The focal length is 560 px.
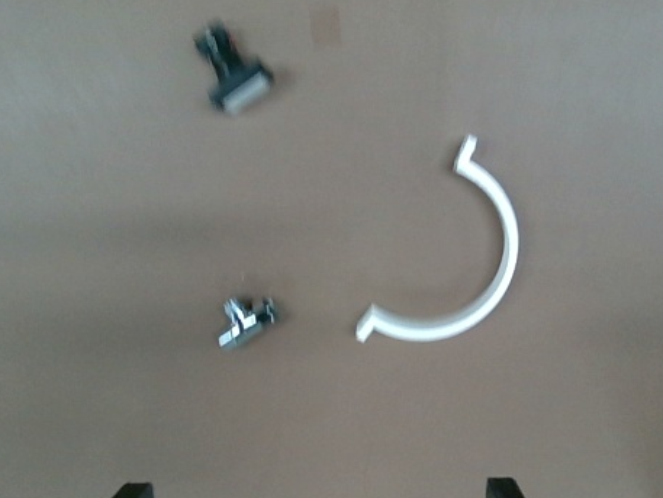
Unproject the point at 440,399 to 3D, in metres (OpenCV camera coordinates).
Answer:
(0.104, 0.144, 0.524)

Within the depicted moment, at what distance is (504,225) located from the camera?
1.568ft

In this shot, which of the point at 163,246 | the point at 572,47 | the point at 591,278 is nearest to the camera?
the point at 572,47

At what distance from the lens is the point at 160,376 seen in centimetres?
54.6

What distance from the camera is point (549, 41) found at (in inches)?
17.99

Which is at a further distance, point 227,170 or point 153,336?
point 153,336

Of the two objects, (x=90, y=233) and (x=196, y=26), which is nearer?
(x=196, y=26)

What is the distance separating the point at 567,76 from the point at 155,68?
0.344 meters

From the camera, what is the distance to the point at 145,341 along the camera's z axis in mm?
541

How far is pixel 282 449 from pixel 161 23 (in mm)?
402

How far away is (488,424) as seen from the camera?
1.722ft

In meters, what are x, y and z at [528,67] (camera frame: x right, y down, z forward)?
(0.163, -0.149, 0.462)

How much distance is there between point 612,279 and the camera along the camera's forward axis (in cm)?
48.7

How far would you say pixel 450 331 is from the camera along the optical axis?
0.497 meters

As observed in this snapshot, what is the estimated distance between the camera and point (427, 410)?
1.731ft

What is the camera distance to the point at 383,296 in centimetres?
51.0

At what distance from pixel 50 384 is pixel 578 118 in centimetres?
54.9

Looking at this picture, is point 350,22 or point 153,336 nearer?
point 350,22

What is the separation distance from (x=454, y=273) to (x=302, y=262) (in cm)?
13.7

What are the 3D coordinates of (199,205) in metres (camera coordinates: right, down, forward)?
(-0.117, -0.038, 0.510)

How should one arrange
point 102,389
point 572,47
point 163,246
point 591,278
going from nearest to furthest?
point 572,47, point 591,278, point 163,246, point 102,389

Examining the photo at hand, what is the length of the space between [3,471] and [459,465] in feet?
1.537

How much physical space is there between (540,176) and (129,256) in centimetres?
37.4
